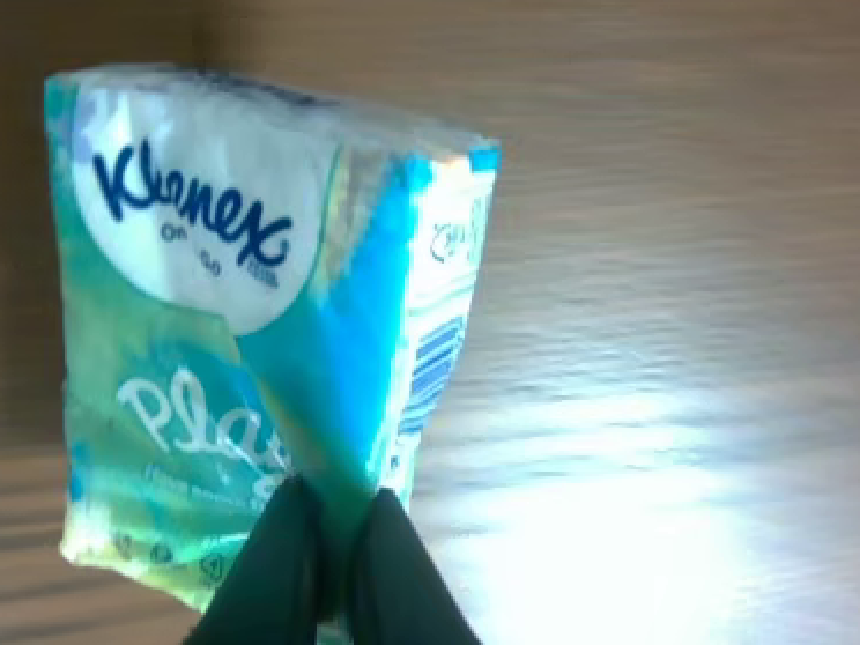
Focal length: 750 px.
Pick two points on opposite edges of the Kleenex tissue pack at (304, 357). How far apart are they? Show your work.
Real size ~ 5.0 cm
Endpoints: (63, 315), (447, 382)
Size in pixels = sqrt((447 - 63)**2 + (382 - 315)**2) = 390 px
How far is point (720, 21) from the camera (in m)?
0.140
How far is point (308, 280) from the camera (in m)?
0.080
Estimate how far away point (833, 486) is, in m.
0.172
